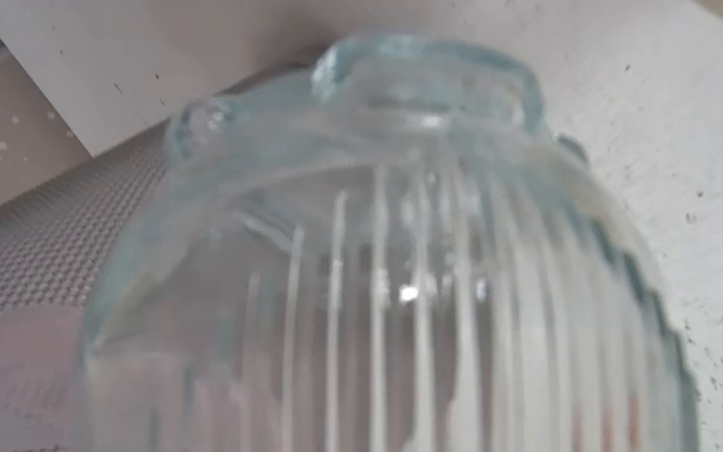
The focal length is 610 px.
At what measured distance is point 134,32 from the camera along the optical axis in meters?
0.47

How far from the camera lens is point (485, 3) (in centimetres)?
22.8

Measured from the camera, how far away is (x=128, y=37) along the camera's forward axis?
18.95 inches

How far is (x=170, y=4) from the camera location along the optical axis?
40.6cm

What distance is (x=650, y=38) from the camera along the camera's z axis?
0.19 meters

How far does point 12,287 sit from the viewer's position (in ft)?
0.67
